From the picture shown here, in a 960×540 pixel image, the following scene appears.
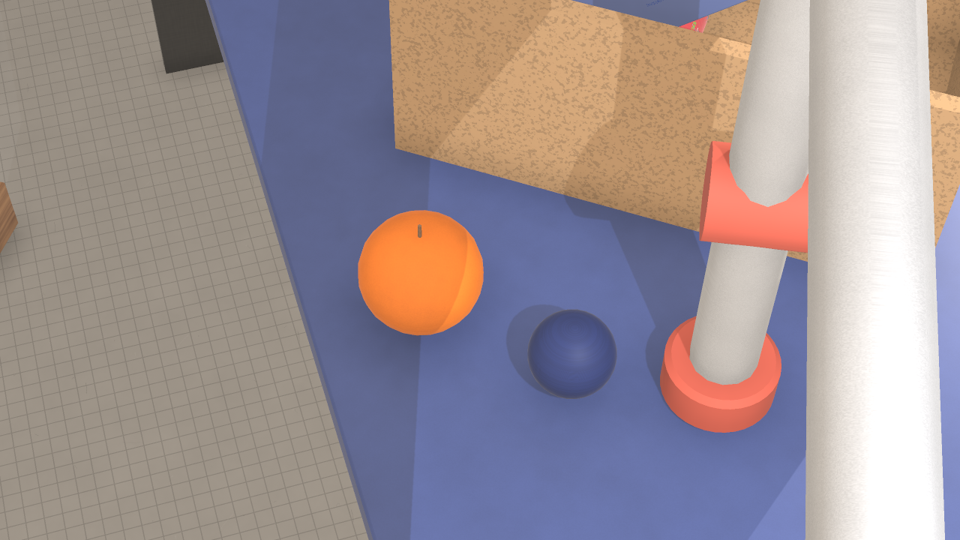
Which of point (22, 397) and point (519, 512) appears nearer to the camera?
point (519, 512)

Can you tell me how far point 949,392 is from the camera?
3.377 feet

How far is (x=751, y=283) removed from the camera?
0.91m

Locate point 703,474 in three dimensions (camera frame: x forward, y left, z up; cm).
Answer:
(99.0, -13.9, -12.7)

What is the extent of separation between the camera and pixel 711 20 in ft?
4.05

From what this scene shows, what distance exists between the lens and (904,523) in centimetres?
48.3

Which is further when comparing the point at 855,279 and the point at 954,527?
the point at 954,527

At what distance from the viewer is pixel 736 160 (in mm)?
845

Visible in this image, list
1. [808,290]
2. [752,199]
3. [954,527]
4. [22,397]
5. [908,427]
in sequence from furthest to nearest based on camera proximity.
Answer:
[22,397], [954,527], [752,199], [808,290], [908,427]

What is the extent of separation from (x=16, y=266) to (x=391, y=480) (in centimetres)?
121.1

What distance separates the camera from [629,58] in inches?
39.59

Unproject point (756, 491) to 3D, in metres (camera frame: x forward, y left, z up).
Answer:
(0.983, -0.170, -0.137)

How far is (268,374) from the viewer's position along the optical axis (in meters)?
1.96

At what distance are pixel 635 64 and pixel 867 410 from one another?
53.7 centimetres

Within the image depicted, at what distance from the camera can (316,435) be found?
1907mm

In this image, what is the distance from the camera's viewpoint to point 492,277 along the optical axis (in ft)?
3.55

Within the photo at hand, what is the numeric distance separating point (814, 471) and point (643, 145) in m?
0.57

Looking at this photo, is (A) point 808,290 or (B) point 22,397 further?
(B) point 22,397

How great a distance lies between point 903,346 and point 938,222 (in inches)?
21.22

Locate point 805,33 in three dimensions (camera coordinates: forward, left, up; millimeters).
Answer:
(755, -154, 112)

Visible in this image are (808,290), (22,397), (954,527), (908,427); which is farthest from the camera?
(22,397)

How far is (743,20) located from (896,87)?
2.276ft

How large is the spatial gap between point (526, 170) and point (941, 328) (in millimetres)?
301
